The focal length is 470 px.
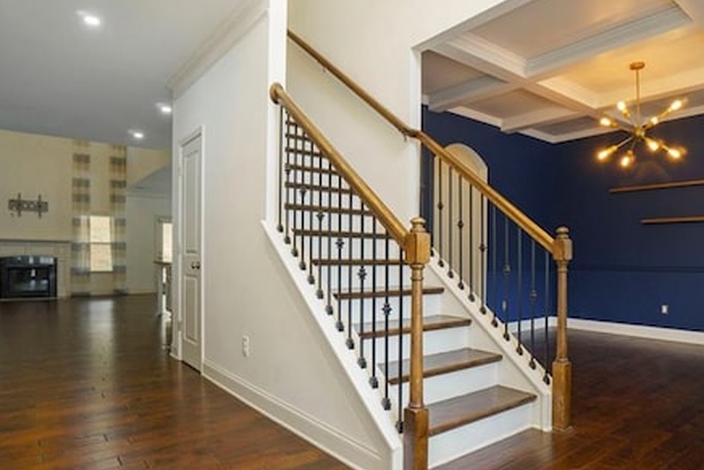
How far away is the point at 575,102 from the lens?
5136mm

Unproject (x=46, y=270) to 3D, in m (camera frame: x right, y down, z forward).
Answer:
(-6.67, 0.82, 11.01)

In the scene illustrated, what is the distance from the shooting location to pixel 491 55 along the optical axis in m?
4.26

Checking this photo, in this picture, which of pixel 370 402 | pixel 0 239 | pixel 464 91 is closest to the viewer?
pixel 370 402

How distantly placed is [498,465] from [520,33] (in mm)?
3525

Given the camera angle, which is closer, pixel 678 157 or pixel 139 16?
pixel 139 16

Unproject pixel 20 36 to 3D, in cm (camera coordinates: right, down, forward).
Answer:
(-252, -151, 397)

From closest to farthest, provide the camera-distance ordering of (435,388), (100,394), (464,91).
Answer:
(435,388) < (100,394) < (464,91)

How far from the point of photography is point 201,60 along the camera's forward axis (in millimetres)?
4150

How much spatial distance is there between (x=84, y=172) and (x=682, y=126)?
1188 cm

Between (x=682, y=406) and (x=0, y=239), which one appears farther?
(x=0, y=239)

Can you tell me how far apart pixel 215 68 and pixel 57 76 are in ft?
6.15

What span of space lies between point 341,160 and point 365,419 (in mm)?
1342

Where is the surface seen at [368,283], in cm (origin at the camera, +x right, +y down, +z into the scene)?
(14, 36, 340)

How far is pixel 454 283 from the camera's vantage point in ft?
10.8

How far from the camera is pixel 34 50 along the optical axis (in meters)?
4.22

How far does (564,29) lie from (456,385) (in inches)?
125

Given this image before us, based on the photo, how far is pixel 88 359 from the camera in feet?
15.0

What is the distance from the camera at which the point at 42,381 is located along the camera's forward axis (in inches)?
149

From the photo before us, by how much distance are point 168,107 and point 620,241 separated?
5948 millimetres

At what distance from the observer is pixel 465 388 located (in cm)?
271

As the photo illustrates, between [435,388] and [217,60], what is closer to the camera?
[435,388]

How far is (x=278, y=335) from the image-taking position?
2.84 m
